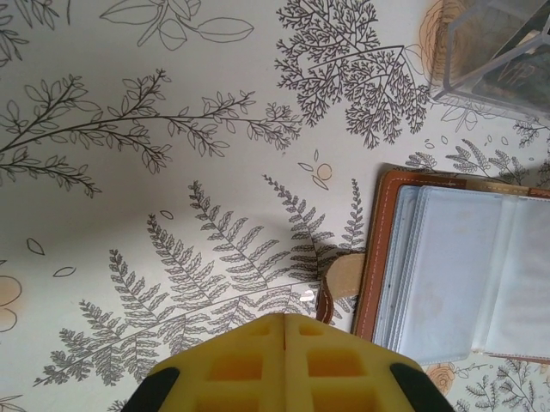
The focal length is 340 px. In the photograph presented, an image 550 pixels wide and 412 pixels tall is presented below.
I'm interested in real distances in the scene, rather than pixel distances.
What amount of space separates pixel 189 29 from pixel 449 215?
14.2 centimetres

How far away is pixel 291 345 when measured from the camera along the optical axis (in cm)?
7.2

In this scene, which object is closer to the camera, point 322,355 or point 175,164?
point 322,355

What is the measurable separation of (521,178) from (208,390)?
22.2 centimetres

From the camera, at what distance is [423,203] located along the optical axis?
0.158 m

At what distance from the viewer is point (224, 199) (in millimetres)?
132

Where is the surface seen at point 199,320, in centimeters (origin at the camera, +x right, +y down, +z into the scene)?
(-3.2, 4.7, 13.8)

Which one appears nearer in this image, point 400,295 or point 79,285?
point 79,285

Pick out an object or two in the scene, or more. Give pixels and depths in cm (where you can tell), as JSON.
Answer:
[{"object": "clear plastic tray", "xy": [481, 59]}, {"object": "fern-print table cover", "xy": [172, 154], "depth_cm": 12.1}, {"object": "card holder", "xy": [447, 275], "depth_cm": 17.3}]

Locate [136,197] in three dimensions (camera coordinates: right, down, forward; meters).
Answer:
(-0.051, -0.003, 0.119)

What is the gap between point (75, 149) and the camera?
10.8cm

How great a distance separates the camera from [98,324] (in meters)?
0.122

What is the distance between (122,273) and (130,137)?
4.9 cm

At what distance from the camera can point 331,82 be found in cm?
14.0

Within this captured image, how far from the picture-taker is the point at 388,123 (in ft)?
0.510

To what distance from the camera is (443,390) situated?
8.43 inches

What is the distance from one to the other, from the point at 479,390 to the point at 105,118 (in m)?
0.279

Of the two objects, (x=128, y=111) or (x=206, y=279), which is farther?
(x=206, y=279)
